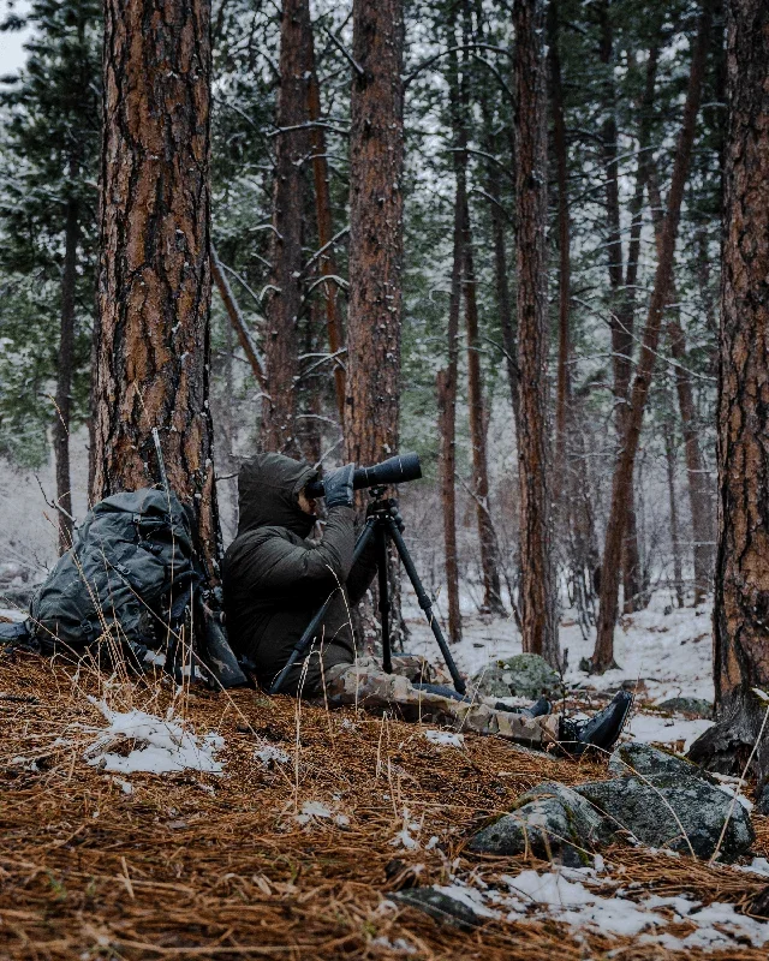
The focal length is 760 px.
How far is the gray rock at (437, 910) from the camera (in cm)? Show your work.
Opposite edges: (402, 890), (481, 925)
Real size ≈ 16.1 cm
Size in the image = √((481 - 402)² + (925 - 890)²) = 86 px
Depth = focal length · real size / size in the image = 760 · 16.1 / 86 = 142.3 cm
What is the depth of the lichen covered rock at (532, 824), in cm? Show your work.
Opposite edges: (486, 826), (607, 842)
Real size ≈ 30.0 cm
Size in the image = √((607 - 486)² + (842 - 826)²) = 122 px
Depth = focal length · real size / size in the image = 760 · 30.0 / 122 = 186.9 cm
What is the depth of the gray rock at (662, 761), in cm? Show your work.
Opposite edges: (609, 760), (717, 782)
Real size ≈ 38.2 cm
Size in the image = √((717 - 609)² + (782 - 760)²) = 110 px
Depth = focal length · real size / size in the image = 760 · 38.2 / 110 = 263.9 cm
